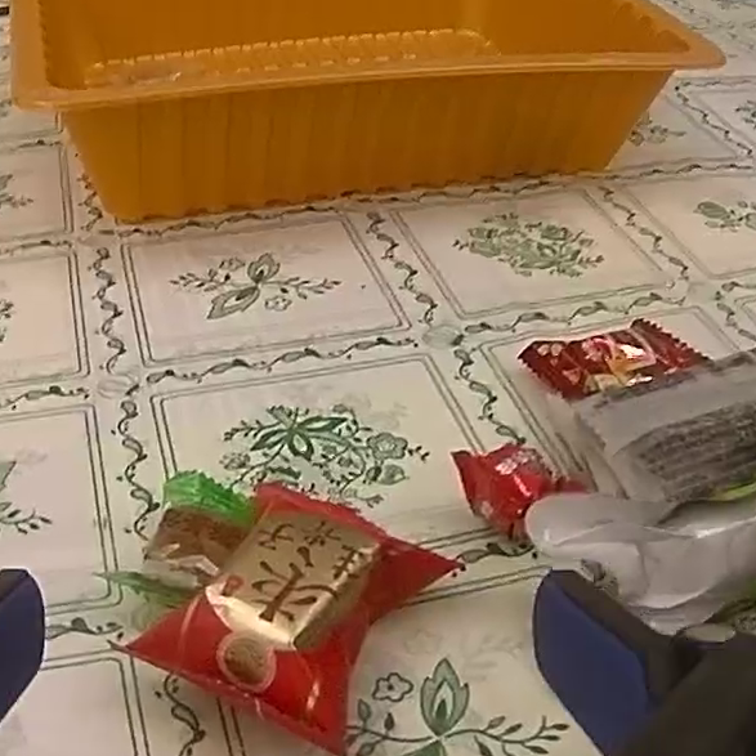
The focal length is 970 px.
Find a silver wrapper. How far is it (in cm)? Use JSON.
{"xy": [652, 563], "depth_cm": 19.9}
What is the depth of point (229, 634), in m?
0.176
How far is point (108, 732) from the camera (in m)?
0.187
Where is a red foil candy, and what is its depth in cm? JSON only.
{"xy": [613, 357], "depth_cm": 26.0}
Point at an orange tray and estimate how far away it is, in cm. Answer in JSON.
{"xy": [356, 144], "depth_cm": 34.5}
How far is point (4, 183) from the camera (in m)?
0.380
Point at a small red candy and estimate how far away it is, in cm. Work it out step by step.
Location: (504, 486)
Endpoints: (472, 511), (538, 455)
Apparent size = √((538 - 472)² + (511 - 455)²) = 87 px
Actual size ≈ 2.1 cm
Distance = focal length · actual size / apparent size = 970 · 2.1 / 87 = 23.4 cm
